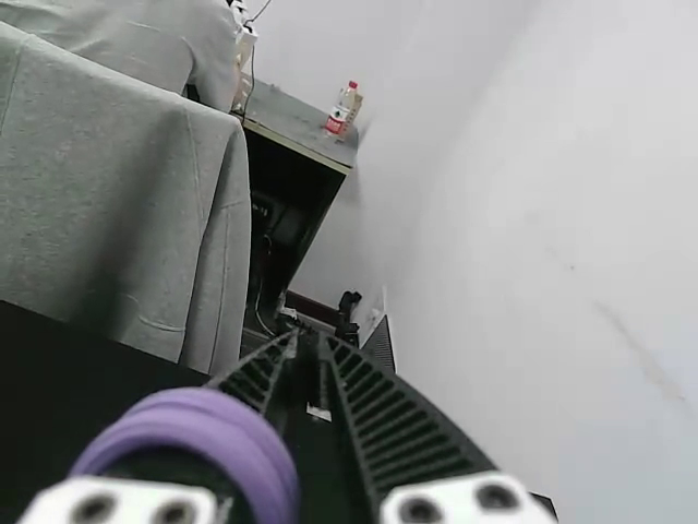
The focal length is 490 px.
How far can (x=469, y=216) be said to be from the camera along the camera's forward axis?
1275 millimetres

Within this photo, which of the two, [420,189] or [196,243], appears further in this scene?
[420,189]

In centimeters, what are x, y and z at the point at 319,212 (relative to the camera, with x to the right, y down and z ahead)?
(-8.6, -16.6, 181.7)

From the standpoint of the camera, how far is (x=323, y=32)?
5.559 feet

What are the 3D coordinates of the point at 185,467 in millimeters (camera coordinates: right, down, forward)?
(-26, 35, 82)

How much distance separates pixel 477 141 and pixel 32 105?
1120 mm

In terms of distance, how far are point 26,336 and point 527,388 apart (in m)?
0.716

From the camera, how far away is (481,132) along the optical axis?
140.4 centimetres

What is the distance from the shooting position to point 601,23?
1.010 metres

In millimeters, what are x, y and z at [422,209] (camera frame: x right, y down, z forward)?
(272, -163, 1663)

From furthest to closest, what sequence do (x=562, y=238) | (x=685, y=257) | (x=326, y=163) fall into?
(x=326, y=163), (x=562, y=238), (x=685, y=257)

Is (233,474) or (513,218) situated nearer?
(233,474)

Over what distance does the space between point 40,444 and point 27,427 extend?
0.82 inches

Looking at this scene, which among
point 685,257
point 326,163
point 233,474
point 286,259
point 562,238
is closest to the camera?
point 233,474

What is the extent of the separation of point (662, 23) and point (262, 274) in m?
1.487

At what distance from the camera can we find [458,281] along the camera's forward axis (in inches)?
47.30

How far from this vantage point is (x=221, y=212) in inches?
27.72

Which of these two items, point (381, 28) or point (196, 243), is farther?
point (381, 28)

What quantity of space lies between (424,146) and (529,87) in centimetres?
50.1

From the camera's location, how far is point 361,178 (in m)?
1.803

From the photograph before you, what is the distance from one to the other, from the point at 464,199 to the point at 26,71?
3.430 feet

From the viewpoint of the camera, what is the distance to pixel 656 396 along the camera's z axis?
23.43 inches

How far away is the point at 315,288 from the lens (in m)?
2.011
